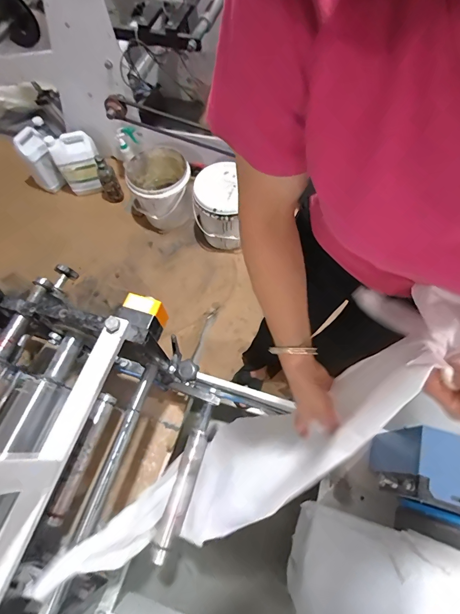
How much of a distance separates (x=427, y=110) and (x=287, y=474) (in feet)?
1.652

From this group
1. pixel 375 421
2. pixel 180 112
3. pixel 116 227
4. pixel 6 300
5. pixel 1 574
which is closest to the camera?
pixel 375 421

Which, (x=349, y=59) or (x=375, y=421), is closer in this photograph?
(x=349, y=59)

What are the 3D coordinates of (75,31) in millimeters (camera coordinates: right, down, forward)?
(-545, -971, 1166)

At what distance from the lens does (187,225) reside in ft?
5.116

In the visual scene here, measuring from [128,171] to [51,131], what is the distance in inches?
19.49

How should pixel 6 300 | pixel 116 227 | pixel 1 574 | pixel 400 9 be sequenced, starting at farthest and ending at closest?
pixel 116 227
pixel 6 300
pixel 1 574
pixel 400 9

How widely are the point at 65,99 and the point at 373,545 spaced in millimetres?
1760

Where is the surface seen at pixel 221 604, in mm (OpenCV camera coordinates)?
(-24, 835, 944)

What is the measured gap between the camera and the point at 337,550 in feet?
2.322

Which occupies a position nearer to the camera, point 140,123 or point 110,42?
point 110,42

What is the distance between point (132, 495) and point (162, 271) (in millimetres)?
843

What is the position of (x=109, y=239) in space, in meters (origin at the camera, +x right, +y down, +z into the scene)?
(-0.597, -0.335, 1.648)

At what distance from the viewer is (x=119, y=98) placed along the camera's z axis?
1319mm

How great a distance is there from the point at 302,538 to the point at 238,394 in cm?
39.2

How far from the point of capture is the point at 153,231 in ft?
5.114

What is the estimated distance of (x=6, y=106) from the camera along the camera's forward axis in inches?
68.29

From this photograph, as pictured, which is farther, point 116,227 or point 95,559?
point 116,227

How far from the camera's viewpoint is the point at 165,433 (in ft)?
2.991

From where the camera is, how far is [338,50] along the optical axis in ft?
0.565

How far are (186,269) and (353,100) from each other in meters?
1.269

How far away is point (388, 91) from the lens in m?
0.177

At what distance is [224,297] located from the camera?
1.400 m
